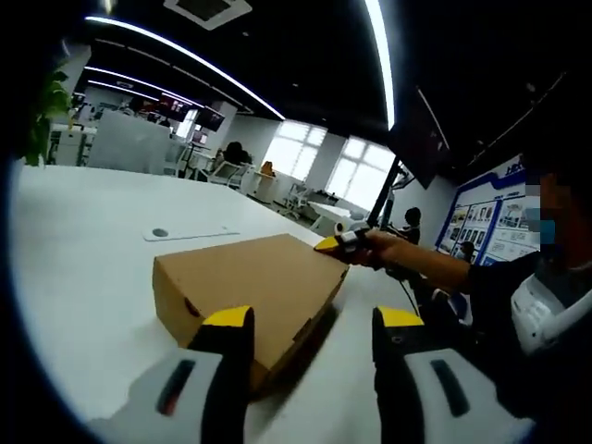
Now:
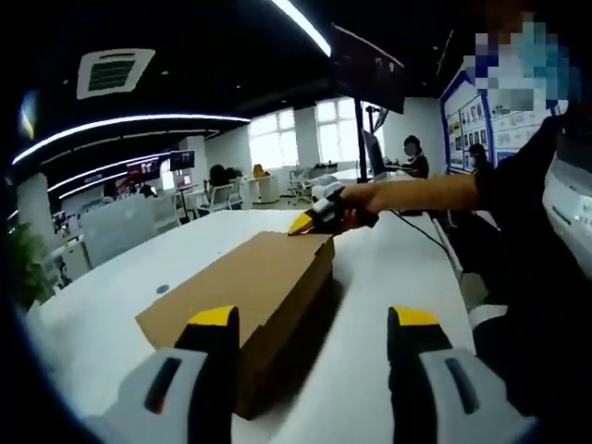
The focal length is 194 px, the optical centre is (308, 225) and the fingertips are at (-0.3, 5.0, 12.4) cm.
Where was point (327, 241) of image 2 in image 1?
[347, 270]
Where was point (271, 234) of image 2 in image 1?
[296, 240]
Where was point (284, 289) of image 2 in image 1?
[313, 302]
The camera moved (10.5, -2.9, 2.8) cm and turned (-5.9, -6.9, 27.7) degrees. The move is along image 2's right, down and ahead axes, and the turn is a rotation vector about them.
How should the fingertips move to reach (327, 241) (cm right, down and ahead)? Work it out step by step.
Same point in image 1: (347, 270)
Lens distortion: small
With the camera's turn undone = (347, 270) rotated by (5.9, 6.9, -27.7) degrees = (383, 222)
Shift in x = 383 − 327 = 56 px
Pixels from centre = 383 − 308 = 75 px
Depth = (focal length × move right − pixels from centre × move ahead) / shift = (194 × 10.5 − 75 × 2.8) / 56 = (2037 − 210) / 56 = 1827 / 56 = 32.6 cm
Right of the camera = (x − centre x) × depth / focal length = (327 − 308) × 32.6 / 194 = 3.2 cm
Down from the camera = (y − centre y) × depth / focal length = (241 − 225) × 32.6 / 194 = 2.7 cm
Offset = (right, down, depth) − fingertips = (3.2, 2.7, 32.6) − (-0.3, 5.0, 12.4) = (3.5, -2.3, 20.2) cm
Between the fingers? no
